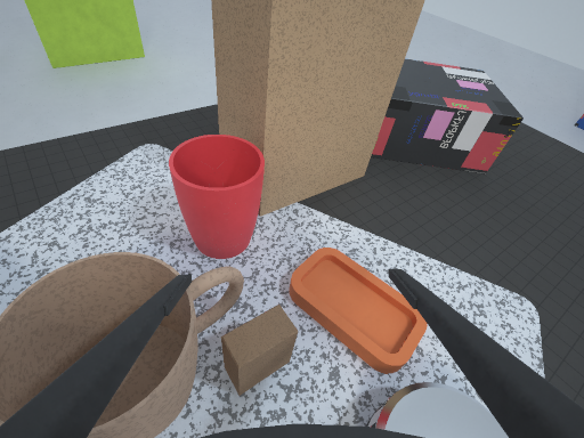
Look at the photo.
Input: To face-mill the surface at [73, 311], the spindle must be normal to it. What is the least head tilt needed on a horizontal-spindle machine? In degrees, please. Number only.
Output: 6
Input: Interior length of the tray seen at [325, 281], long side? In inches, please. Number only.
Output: 3.4
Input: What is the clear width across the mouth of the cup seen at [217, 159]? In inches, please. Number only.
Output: 2.4
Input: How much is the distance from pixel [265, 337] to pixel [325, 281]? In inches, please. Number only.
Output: 3.7
